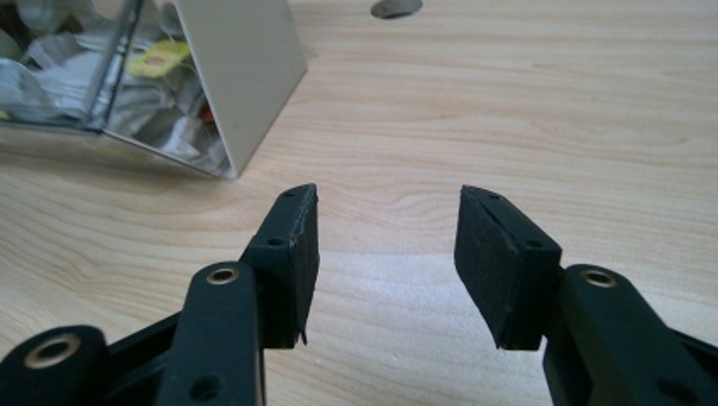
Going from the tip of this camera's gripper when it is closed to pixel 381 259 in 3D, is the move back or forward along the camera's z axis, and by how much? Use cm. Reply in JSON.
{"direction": "forward", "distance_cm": 7.1}

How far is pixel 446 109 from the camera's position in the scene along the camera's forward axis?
242mm

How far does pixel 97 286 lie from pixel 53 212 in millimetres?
92

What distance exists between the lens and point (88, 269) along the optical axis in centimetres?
21.3

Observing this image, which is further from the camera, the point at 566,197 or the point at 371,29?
the point at 371,29

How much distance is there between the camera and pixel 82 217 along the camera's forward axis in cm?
24.4

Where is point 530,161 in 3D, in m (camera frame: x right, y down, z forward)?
(0.096, -0.024, 0.204)

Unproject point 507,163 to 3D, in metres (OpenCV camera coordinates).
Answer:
(0.084, -0.023, 0.205)

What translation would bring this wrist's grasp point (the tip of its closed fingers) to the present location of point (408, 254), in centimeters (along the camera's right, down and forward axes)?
(1.6, 1.7, 7.0)

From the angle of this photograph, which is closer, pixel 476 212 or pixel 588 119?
pixel 476 212

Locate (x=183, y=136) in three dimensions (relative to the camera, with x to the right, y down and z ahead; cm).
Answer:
(-10.0, -3.9, 21.1)

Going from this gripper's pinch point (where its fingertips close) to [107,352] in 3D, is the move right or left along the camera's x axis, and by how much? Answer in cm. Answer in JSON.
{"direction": "left", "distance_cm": 5.0}

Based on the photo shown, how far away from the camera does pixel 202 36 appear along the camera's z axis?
0.19 meters

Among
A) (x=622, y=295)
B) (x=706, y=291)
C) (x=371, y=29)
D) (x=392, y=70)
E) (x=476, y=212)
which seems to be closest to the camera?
(x=622, y=295)

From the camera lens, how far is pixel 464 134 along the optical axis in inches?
8.84

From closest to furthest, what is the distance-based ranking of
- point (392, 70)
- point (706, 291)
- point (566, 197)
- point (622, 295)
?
point (622, 295) → point (706, 291) → point (566, 197) → point (392, 70)

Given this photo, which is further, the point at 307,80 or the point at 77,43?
the point at 307,80

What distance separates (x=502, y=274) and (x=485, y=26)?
283mm

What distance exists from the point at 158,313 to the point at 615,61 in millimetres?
319

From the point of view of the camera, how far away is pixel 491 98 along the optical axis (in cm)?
24.0

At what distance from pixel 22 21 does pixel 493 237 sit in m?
0.34

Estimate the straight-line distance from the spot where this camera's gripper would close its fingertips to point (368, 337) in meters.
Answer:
0.07

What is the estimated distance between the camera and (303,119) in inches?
10.30

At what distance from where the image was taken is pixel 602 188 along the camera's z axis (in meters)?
0.19

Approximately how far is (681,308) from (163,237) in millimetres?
257

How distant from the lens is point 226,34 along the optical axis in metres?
0.21

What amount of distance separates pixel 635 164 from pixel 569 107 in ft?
0.17
